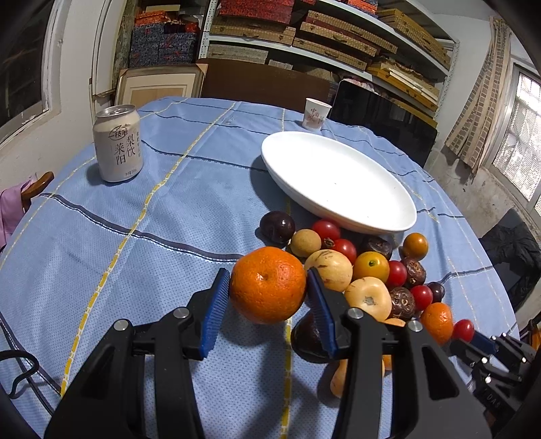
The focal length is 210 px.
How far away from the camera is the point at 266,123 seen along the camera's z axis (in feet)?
1.59

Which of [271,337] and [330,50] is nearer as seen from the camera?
[271,337]

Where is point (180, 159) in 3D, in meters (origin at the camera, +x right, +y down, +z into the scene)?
(-0.127, -0.093, 0.276)

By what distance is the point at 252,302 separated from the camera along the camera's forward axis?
0.342 feet

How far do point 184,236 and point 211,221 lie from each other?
0.03 m

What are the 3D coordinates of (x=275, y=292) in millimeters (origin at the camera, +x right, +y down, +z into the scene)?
(4, 36, 104)

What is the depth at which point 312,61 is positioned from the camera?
109.3 cm

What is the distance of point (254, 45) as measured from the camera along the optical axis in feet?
3.18

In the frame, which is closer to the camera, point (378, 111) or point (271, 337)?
point (271, 337)

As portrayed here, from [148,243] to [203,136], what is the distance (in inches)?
10.10

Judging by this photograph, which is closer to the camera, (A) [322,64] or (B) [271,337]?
(B) [271,337]

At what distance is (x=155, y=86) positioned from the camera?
3.267 ft

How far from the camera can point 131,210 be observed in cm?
18.8

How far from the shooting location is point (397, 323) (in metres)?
0.12

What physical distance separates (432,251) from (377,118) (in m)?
1.32

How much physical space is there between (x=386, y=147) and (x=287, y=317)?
29.10 inches

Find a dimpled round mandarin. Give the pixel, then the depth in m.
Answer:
[267,284], 0.105 m

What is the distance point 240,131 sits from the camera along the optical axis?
40.1 cm
